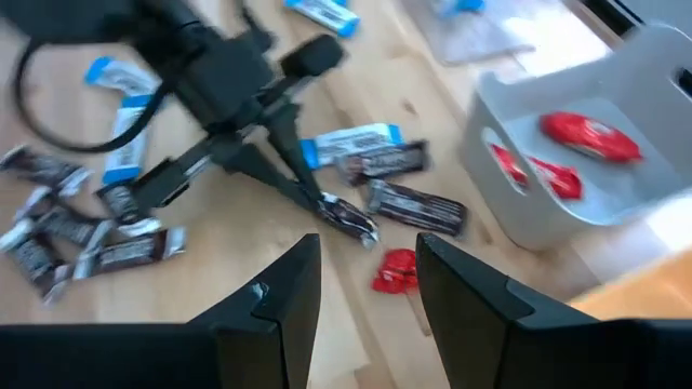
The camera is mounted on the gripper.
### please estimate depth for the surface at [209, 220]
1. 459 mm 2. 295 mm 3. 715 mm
2. 295 mm

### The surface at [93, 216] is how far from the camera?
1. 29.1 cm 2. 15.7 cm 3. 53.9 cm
1. 29.1 cm

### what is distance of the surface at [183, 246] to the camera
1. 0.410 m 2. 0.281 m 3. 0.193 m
2. 0.281 m

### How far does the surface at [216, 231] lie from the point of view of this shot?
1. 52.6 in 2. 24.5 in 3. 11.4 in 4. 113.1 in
3. 11.4 in

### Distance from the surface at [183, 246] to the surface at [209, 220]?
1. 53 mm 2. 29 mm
2. 29 mm

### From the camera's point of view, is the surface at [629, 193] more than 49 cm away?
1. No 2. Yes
1. No

